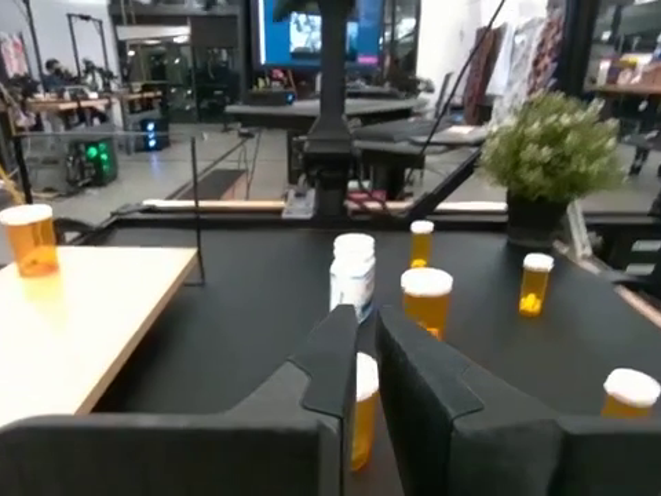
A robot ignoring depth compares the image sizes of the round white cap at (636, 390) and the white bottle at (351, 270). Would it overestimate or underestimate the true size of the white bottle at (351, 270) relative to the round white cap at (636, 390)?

underestimate

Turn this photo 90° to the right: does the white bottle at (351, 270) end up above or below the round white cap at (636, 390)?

above

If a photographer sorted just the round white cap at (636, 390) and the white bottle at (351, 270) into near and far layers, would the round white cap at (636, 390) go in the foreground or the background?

the foreground

